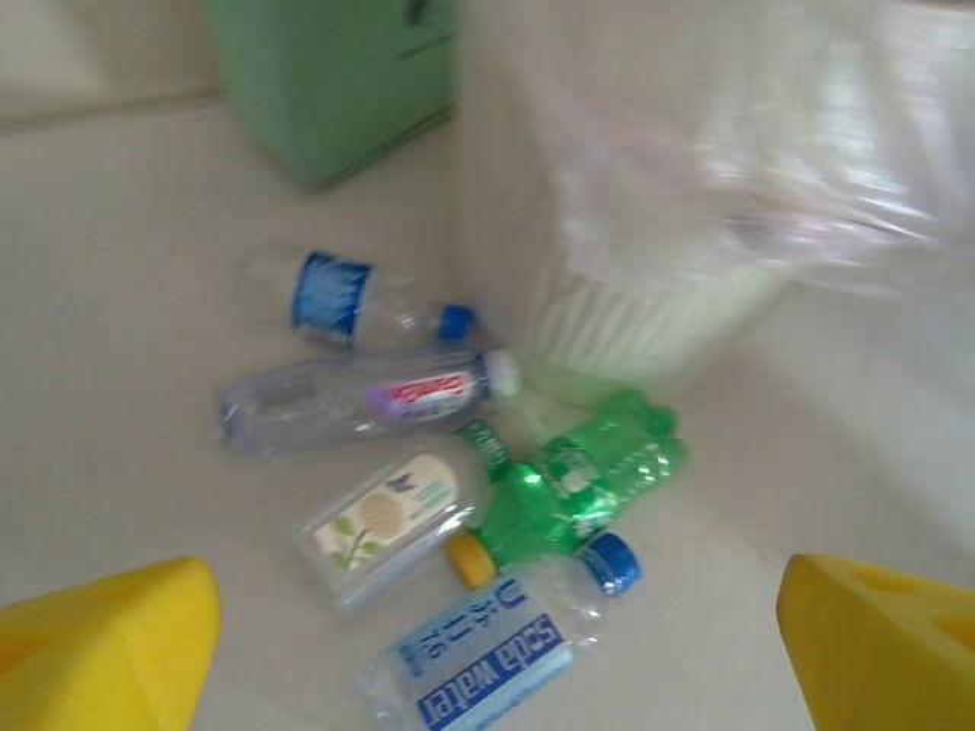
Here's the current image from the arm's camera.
Prompt: Compared with the crumpled green bottle located at <587, 474>, is the gripper farther left?
Response: Yes

Prompt: Judging by the image, which way, down or up, should the crumpled green bottle located at <587, 474> go to reach the blue-labelled bottle located at <349, 297>?
Response: up

Prompt: I'm trying to figure out the layout here. Is the crumpled green bottle located at <587, 474> on the left or the right of the blue-labelled bottle located at <349, 297> in the photo?
Response: right

Prompt: Give the sideways direction in the photo in which the pink label located at <431, 396> must be moved to align with the gripper.
Response: right

Prompt: Can you tell me whether moving the gripper 66 cm forward would bring its fingertips beyond the blue-labelled bottle located at <349, 297>?
Response: Yes

